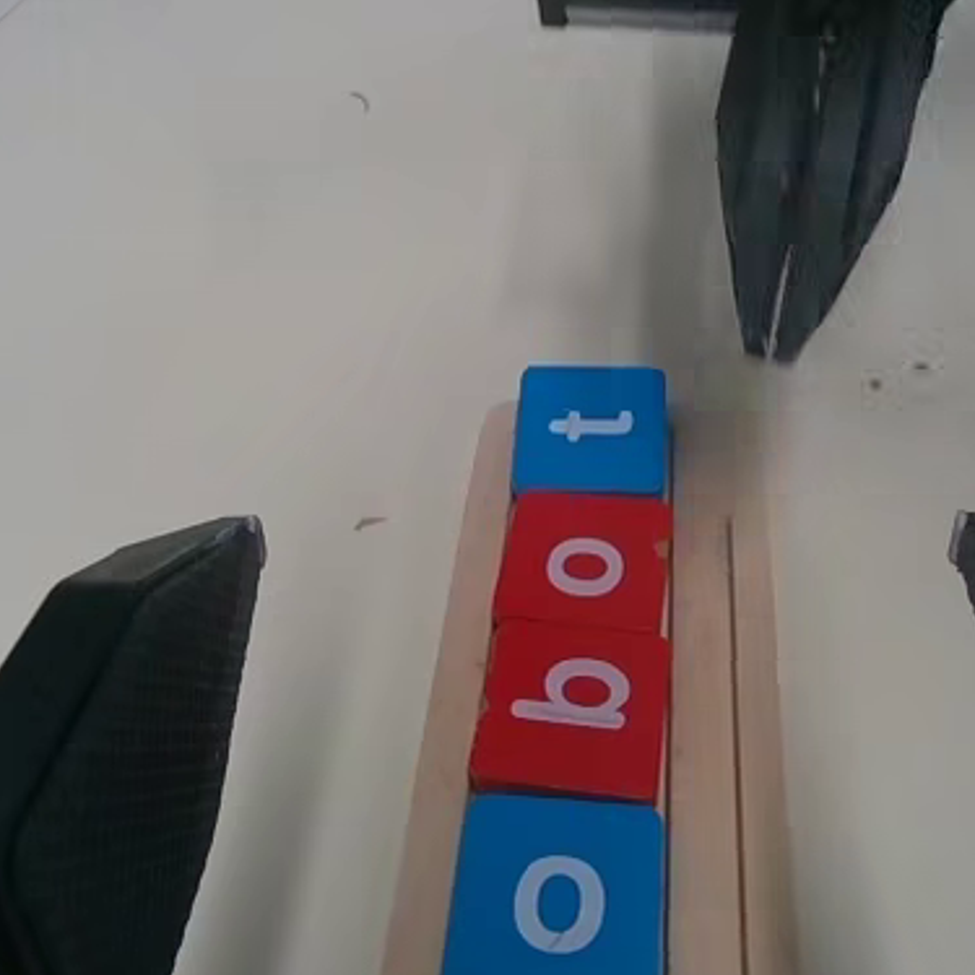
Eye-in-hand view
the red block at (570, 724) how wide
Measure in cm. 3.0 centimeters.
